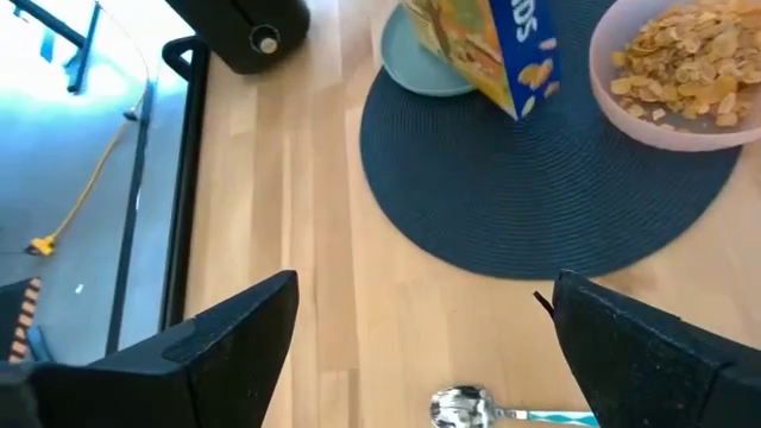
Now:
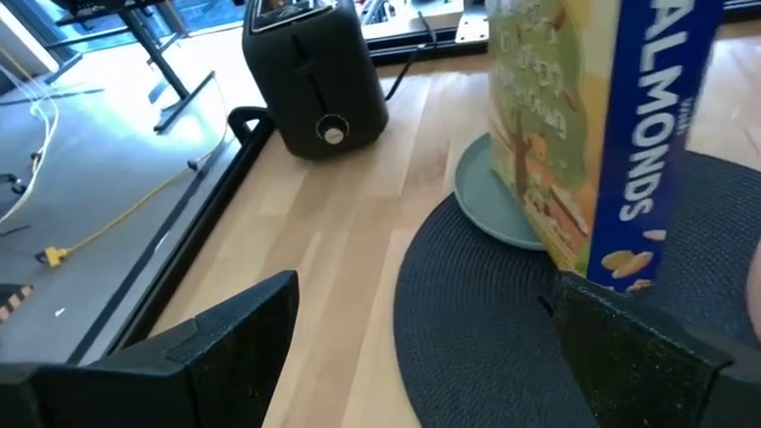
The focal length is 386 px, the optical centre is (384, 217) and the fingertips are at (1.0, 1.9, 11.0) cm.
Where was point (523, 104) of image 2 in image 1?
out of view
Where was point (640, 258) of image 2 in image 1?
[545, 66]
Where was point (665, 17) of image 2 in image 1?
out of view
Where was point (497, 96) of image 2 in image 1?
out of view
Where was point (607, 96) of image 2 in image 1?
out of view
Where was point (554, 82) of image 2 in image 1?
out of view
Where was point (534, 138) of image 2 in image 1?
[441, 2]
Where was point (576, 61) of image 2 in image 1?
out of view
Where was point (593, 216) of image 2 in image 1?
[499, 45]
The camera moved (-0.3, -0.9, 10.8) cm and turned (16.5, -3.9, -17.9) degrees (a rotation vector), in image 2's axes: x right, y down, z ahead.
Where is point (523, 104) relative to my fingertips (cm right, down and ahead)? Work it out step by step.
Match in image 1: out of view, so can't triangulate
Estimated depth ≈ 27.8 cm
Right of the camera ≈ 10.1 cm
Down from the camera ≈ -8.3 cm
Offset = (right, down, depth) - fingertips = (10.1, -8.3, 27.8) - (1.0, 1.9, 11.0) = (9.1, -10.2, 16.8) cm
If I closed now, would that point be between the fingertips? no
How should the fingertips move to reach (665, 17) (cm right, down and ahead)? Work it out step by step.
Match in image 1: out of view, so can't triangulate
Estimated depth ≈ 15.7 cm
Right of the camera ≈ 11.6 cm
Down from the camera ≈ -8.3 cm
Offset = (right, down, depth) - fingertips = (11.6, -8.3, 15.7) - (1.0, 1.9, 11.0) = (10.6, -10.2, 4.7) cm
If I closed now, would that point be between the fingertips? no
